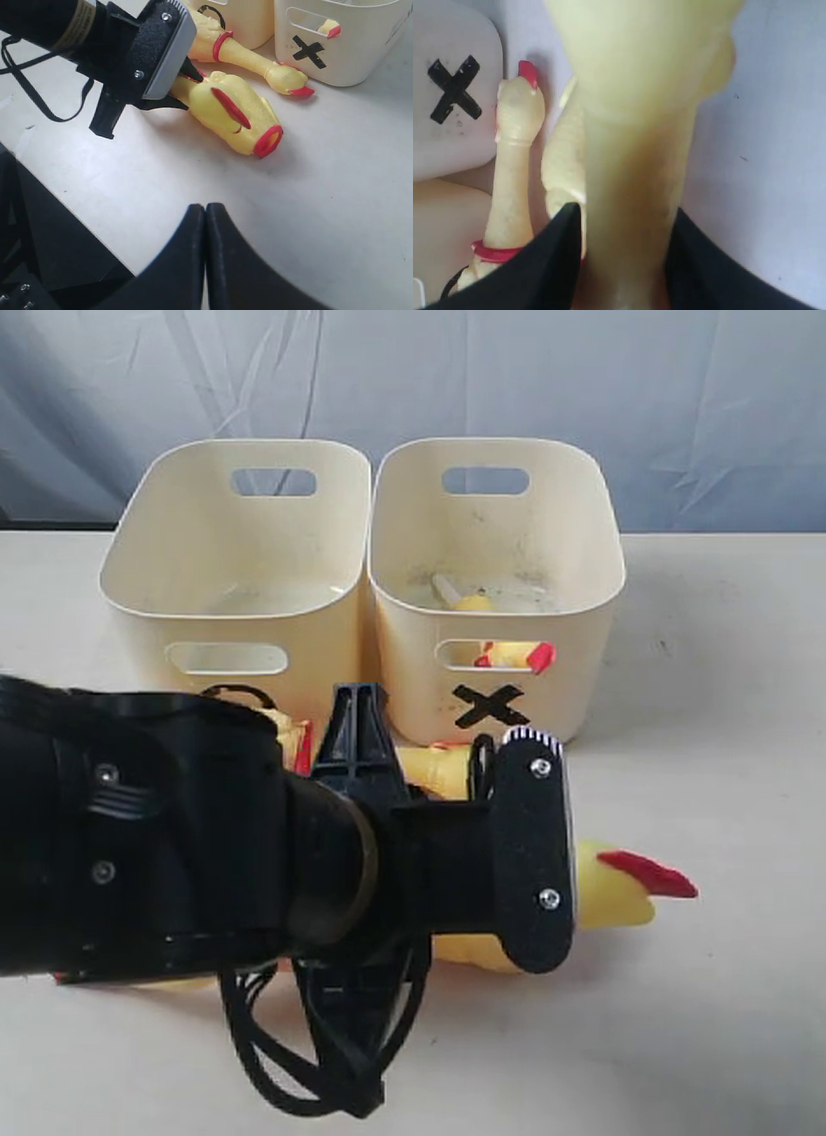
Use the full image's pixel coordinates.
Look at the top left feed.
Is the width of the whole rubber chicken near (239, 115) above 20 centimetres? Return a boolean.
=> false
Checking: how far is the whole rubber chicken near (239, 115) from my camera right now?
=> around 38.2 centimetres
